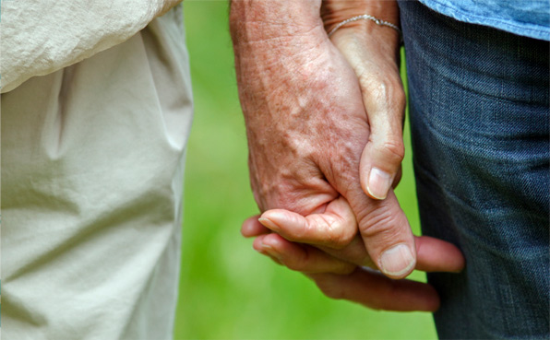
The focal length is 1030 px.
[request] What's the range from the camera to the silver bracelet? Give it in cm. Tell me briefly.
[reply] Around 53.6 cm.
